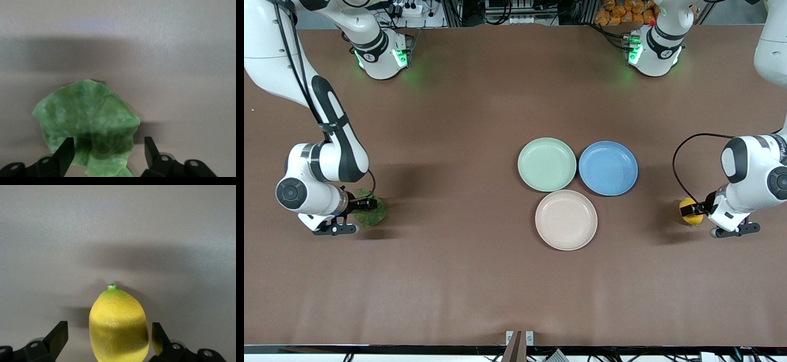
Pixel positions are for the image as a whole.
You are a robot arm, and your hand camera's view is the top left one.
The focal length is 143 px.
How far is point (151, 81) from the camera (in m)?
0.142
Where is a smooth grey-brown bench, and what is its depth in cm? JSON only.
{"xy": [166, 55], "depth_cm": 13.5}
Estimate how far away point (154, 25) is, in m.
0.127
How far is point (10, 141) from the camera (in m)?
0.156
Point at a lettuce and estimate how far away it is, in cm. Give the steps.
Location: (88, 124)
Opposite edges: (44, 98), (131, 151)
Span in the image = √((131 − 44)² + (151 − 98)²) = 102 px
Physical span ≈ 9.5 cm
Depth = focal length × physical span ÷ span in the image = 143 × 9.5 ÷ 102 = 13.3 cm
